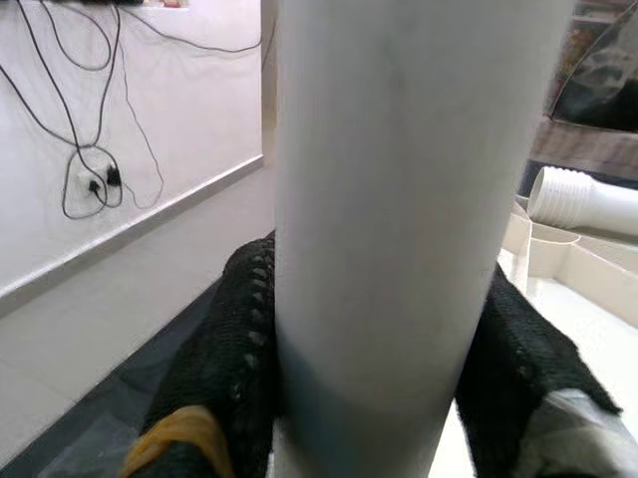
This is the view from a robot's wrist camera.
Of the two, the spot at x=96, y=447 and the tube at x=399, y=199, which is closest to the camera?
The tube at x=399, y=199.
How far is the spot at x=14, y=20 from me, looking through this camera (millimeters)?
Roughly 954 mm.
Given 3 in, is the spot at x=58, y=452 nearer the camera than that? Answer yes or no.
No.
